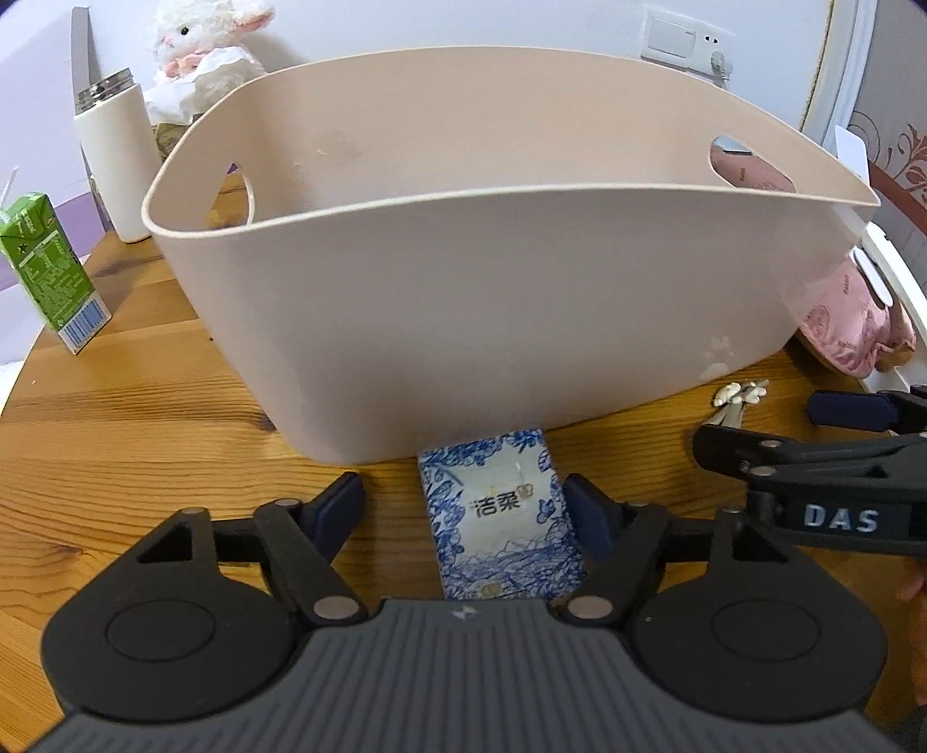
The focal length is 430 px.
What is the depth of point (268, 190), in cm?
20.2
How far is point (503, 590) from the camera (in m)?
0.12
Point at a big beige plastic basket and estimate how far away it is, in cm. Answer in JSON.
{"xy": [463, 302], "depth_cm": 9.7}
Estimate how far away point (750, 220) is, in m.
0.09
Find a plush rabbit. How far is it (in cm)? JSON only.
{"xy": [203, 52], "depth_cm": 30.1}
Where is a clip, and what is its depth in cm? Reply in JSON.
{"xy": [739, 397], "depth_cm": 17.7}
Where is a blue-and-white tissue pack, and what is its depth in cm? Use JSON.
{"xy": [504, 515], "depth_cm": 13.3}
